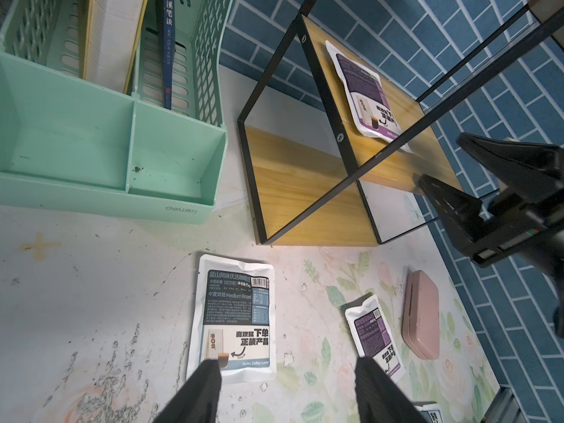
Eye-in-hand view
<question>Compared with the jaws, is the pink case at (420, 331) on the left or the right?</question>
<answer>right</answer>
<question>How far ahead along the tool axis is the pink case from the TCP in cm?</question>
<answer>23.3</answer>
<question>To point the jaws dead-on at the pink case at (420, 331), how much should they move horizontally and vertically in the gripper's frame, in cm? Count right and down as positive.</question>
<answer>23.5, 25.5</answer>
